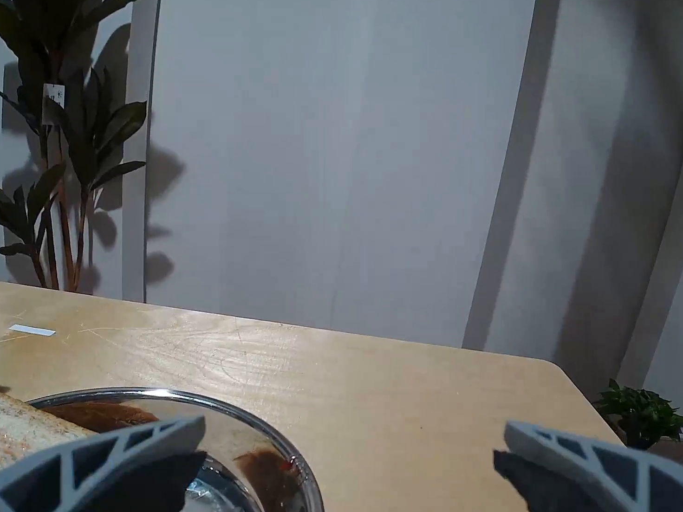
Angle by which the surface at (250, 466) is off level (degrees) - 59°
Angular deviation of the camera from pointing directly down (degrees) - 76°
